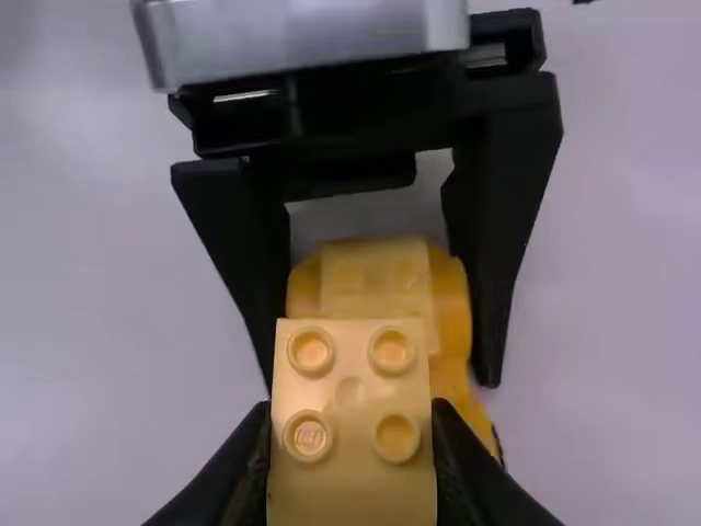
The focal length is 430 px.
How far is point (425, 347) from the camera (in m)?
0.090
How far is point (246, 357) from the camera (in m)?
0.154
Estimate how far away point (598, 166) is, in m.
0.185
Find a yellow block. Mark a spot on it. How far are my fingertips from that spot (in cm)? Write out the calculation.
Where the fingertips would meet: pixel (354, 425), depth ≈ 9.5 cm
Yellow block: pixel (352, 454), depth ≈ 8.2 cm
Forward = object depth − fingertip depth = 8.2 − 9.5 = -1.3 cm
Right of the fingertips ≈ -0.1 cm
Down from the fingertips ≈ 0.1 cm
Total distance = √(forward² + right² + down²) = √((-1.3)² + (-0.1)² + 0.1²) = 1.3 cm
